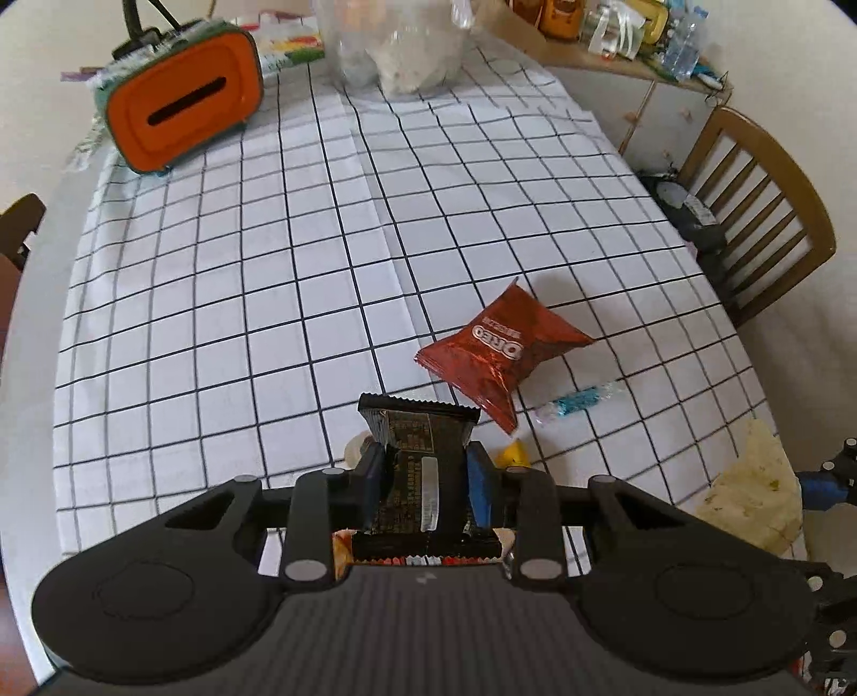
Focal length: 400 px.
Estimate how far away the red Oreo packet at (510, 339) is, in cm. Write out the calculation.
Physical size ≈ 8.0 cm
Edges: (463, 393), (541, 305)
Apparent size = sqrt((541 - 463)^2 + (393 - 305)^2) = 118 px
Depth = focal length * physical size / apparent size = 400 * 8.0 / 118 = 27.1 cm
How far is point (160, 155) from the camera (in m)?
0.337
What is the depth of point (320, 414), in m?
0.273
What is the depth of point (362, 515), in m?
0.096
